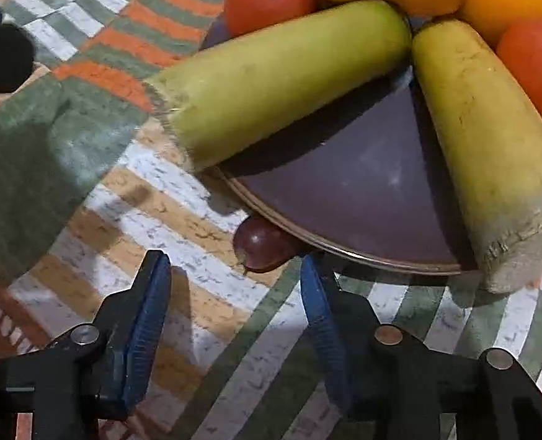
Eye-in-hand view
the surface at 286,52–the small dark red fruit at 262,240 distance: 6.0 cm.
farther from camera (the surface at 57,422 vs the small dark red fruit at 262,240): The small dark red fruit at 262,240.
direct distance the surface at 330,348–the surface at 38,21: 26.3 cm.
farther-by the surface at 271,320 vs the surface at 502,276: 3.5 cm.
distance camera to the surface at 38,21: 20.0 cm.
